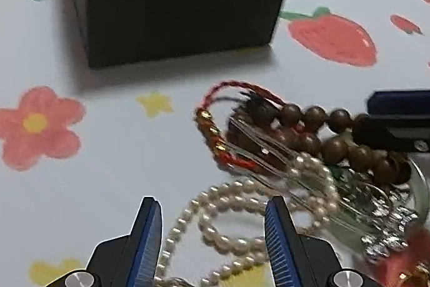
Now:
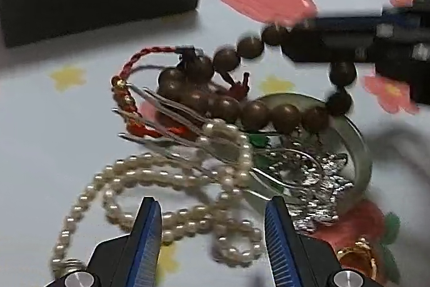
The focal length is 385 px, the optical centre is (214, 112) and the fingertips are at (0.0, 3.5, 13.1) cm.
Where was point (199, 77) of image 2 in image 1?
[284, 113]
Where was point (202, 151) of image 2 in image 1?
[292, 181]
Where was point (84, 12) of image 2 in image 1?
[168, 41]
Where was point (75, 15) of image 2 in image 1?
[160, 43]
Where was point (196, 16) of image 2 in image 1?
[270, 51]
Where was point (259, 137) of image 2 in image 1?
[336, 170]
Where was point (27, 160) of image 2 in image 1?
[121, 182]
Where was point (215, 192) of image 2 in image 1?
[304, 220]
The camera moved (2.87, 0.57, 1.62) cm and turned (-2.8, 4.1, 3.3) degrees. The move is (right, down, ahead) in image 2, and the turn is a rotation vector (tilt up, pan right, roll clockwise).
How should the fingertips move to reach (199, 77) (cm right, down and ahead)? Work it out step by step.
In image 1: (284, 113)
Lens distortion: small
Corrected for the turn = (284, 113) rotated by (2.8, -4.1, -3.3) degrees = (255, 91)
Parallax in x = 255 - 199 = 56 px
Pixels from centre = 255 - 214 = 41 px
Depth = (focal length * move right - pixels from centre * move ahead) / parallax = (385 * 2.87 - 41 * 1.62) / 56 = (1104.95 - 66.42) / 56 = 1038.53 / 56 = 18.5 cm
Right of the camera = (x - centre x) * depth / focal length = (199 - 214) * 18.5 / 385 = -0.7 cm
Down from the camera = (y - centre y) * depth / focal length = (77 - 112) * 18.5 / 385 = -1.7 cm
From the fingertips = (right, down, depth) - fingertips = (-0.7, -1.7, 18.5) - (0.0, 3.5, 13.1) = (-0.7, -5.2, 5.4) cm
Between the fingers? no
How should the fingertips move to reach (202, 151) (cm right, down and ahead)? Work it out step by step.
In image 1: (292, 181)
Lens distortion: small
Corrected for the turn = (292, 181) rotated by (2.8, -4.1, -3.3) degrees = (266, 157)
Parallax in x = 266 - 202 = 64 px
Pixels from centre = 266 - 214 = 52 px
Depth = (focal length * move right - pixels from centre * move ahead) / parallax = (385 * 2.87 - 52 * 1.62) / 64 = (1104.95 - 84.24) / 64 = 1020.71 / 64 = 15.9 cm
Right of the camera = (x - centre x) * depth / focal length = (202 - 214) * 15.9 / 385 = -0.5 cm
Down from the camera = (y - centre y) * depth / focal length = (151 - 112) * 15.9 / 385 = 1.6 cm
From the fingertips = (right, down, depth) - fingertips = (-0.5, 1.6, 15.9) - (0.0, 3.5, 13.1) = (-0.5, -1.9, 2.8) cm
Between the fingers? no
